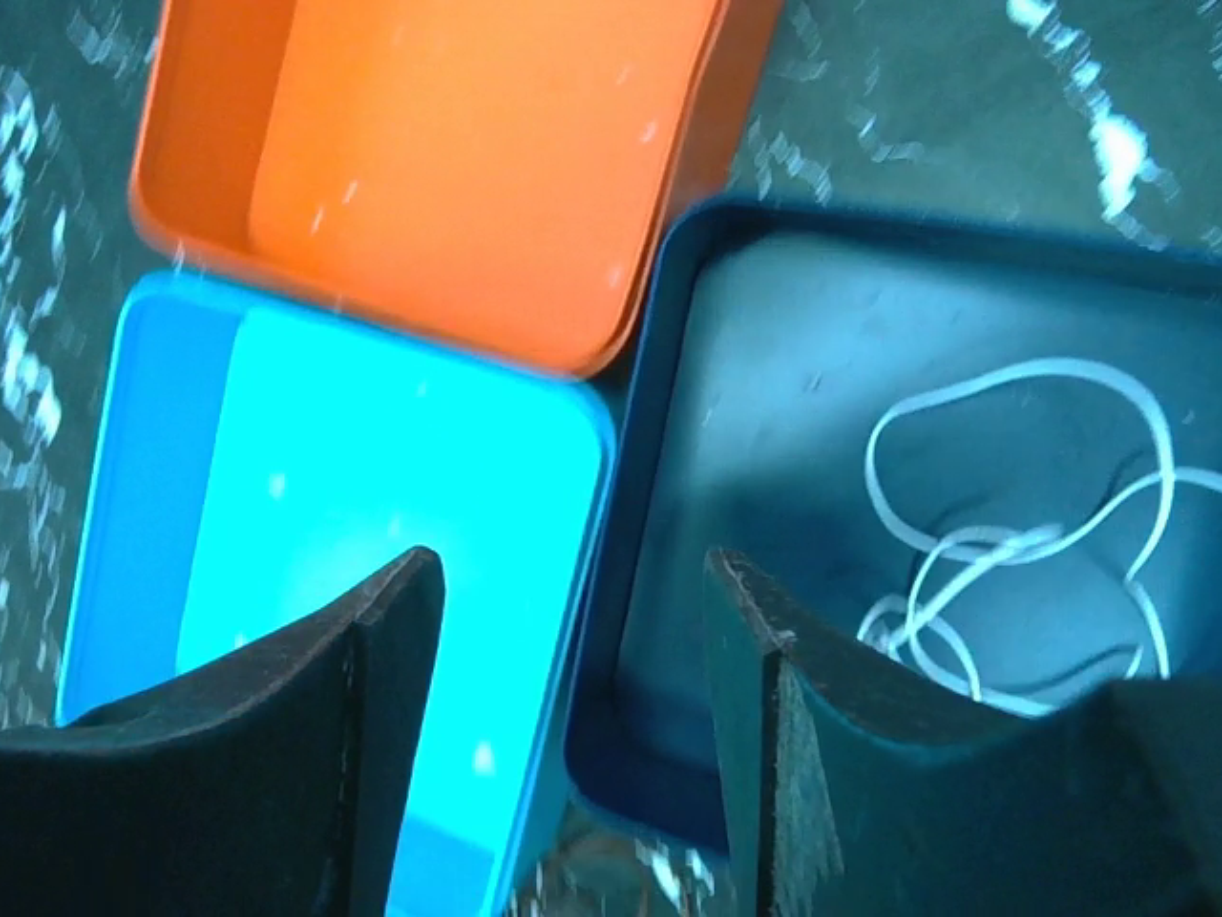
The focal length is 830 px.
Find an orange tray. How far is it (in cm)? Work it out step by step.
Location: (426, 161)
Edge pixels: (130, 188), (718, 188)
Size in the image = 718 - 130 = 588 px
True size ≈ 19.8 cm
Distance from the camera = focal length × true size / size in the image = 830 × 19.8 / 588 = 27.9 cm
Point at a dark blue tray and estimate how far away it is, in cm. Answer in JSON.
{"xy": [982, 297], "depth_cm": 25.3}
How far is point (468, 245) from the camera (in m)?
0.304
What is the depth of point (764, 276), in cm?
27.2
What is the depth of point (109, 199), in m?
0.355
